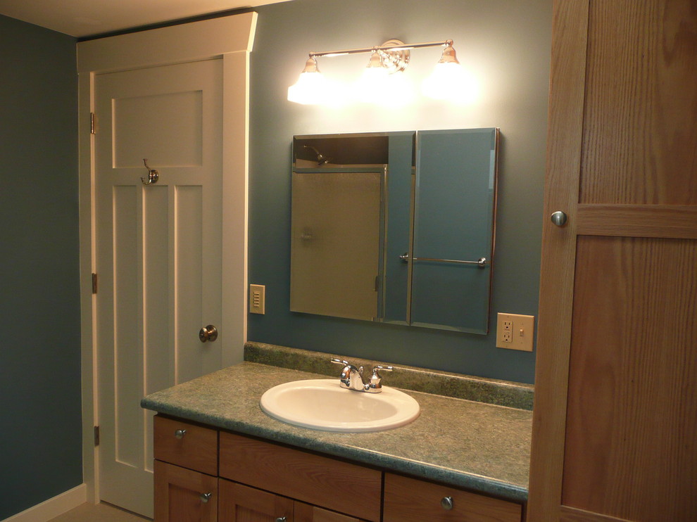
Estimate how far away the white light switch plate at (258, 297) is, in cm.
222.1
